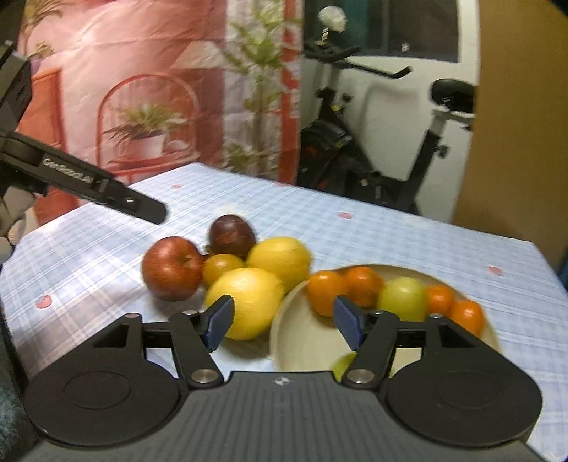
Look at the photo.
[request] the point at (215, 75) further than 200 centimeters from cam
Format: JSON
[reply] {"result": false}
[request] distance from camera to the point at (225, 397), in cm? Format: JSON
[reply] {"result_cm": 4.9}
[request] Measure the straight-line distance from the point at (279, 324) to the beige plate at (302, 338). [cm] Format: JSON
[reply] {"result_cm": 2.8}
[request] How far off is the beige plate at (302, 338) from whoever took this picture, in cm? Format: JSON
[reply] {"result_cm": 20.6}
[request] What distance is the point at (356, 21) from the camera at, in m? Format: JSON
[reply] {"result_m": 1.283}
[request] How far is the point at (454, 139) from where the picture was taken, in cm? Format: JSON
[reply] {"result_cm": 98.6}
